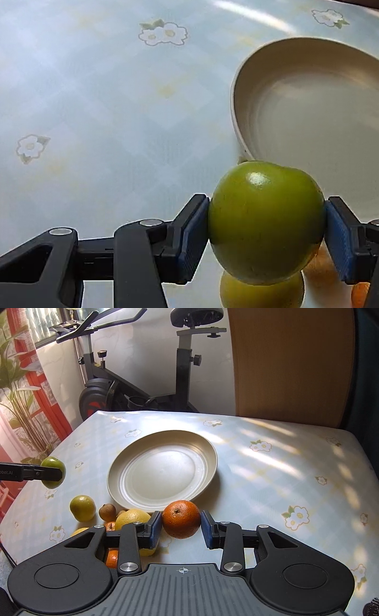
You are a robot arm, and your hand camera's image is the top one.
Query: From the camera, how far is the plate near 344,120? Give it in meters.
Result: From the viewpoint of this photo, the plate near 344,120 is 0.334 meters away.
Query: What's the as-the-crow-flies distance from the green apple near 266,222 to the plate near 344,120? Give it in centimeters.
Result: The real-world distance between the green apple near 266,222 and the plate near 344,120 is approximately 23.5 centimeters.
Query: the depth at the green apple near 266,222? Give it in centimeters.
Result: Seen from the camera, the green apple near 266,222 lies at a depth of 13.1 centimeters.
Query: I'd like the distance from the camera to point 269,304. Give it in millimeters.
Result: Looking through the camera, point 269,304 is about 190 millimeters away.
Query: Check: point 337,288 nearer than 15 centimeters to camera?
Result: no
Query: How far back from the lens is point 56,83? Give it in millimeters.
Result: The camera sees point 56,83 at a depth of 311 millimeters.
